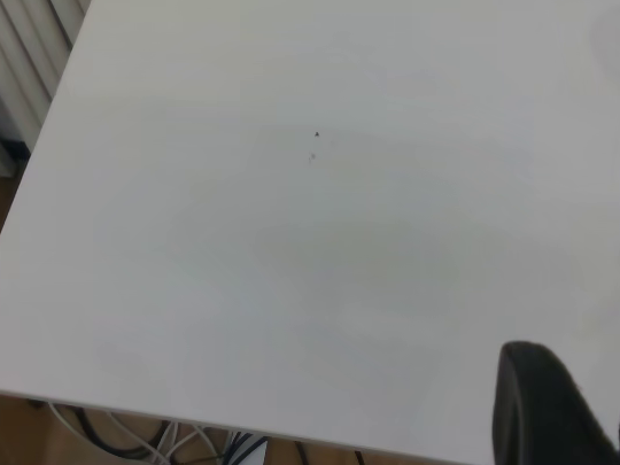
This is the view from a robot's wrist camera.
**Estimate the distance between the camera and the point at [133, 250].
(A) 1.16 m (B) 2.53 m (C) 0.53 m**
C

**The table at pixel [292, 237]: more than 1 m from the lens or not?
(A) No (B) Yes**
A

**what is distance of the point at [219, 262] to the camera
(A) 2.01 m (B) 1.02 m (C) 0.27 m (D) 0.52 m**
D

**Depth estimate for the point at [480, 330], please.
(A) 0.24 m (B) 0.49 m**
B

